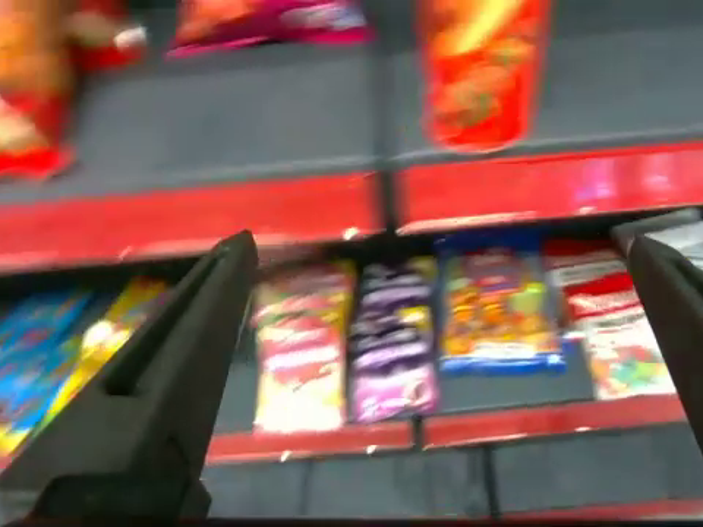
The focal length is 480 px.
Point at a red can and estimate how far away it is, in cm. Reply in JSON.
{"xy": [481, 66], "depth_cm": 25.2}
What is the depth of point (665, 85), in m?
0.32
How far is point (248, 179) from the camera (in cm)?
28.7
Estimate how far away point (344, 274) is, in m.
0.74
